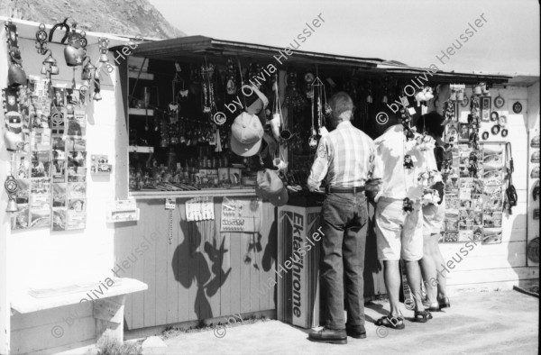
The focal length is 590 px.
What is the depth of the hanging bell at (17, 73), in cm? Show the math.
Endpoints: (16, 64), (16, 86)
Actual size ≈ 16.5 cm
Apparent size = 86 - 64 = 22 px
Depth = focal length · actual size / apparent size = 590 · 16.5 / 22 = 442.5 cm
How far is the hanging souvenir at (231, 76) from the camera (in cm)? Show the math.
Endpoints: (231, 58), (231, 95)
Actual size ≈ 36.5 cm
Apparent size = 95 - 58 = 37 px
Depth = focal length · actual size / apparent size = 590 · 36.5 / 37 = 582.0 cm
